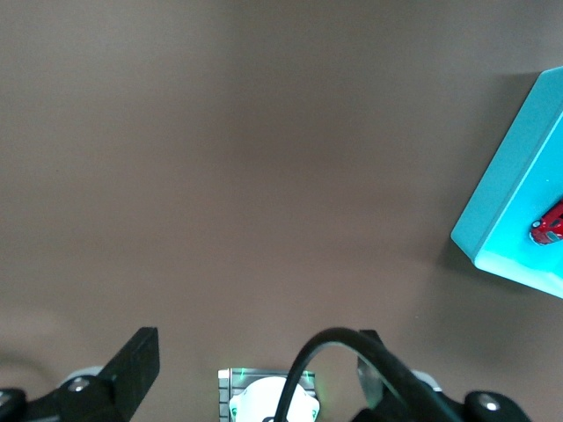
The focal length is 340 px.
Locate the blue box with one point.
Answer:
(510, 202)

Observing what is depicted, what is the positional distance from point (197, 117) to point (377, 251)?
335 mm

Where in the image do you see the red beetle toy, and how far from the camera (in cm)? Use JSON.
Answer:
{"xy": [547, 224], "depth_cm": 52.4}

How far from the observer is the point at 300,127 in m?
0.47

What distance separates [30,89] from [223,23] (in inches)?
10.62

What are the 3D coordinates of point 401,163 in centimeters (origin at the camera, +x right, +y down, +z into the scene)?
(17.1, -7.0, 49.3)

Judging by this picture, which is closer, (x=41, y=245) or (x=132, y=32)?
(x=132, y=32)

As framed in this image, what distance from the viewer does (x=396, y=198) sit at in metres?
0.51

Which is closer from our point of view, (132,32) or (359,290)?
(132,32)

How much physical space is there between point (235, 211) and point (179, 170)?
99 millimetres

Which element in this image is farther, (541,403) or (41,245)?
(541,403)

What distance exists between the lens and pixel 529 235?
1.793 ft

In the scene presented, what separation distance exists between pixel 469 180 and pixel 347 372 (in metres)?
0.39

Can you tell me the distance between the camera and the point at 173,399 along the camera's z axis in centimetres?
63.7

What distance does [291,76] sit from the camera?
1.458 ft

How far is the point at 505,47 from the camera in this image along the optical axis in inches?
17.32

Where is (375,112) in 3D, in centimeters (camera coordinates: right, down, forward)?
(12.5, -13.8, 46.6)

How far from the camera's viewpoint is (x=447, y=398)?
0.11 m

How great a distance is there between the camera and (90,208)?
50.5cm
